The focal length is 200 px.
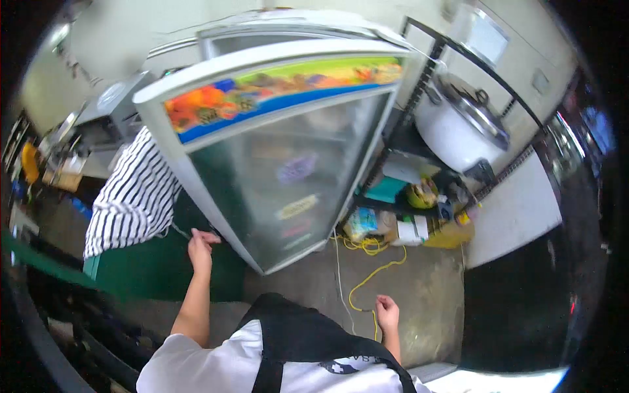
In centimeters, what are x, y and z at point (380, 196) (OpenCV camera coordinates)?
(37.8, -3.1, 100.7)

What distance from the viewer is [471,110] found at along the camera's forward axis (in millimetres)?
471

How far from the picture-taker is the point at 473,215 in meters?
1.18

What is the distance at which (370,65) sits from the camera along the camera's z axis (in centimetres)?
26.4

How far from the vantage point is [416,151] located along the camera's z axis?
761 millimetres

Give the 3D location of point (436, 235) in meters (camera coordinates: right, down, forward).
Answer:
(1.038, 0.270, 1.378)

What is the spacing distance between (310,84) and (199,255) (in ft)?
1.36

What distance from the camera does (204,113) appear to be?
0.20 meters

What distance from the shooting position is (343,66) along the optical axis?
0.24 m

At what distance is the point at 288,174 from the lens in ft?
1.40

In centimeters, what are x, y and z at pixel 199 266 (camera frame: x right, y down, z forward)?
(-24.6, 14.5, 39.2)

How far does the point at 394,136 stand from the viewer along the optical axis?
70.7 centimetres

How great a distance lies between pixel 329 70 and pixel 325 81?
20 mm

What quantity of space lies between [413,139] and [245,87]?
29.56 inches

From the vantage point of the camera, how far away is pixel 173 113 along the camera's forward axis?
0.17 m
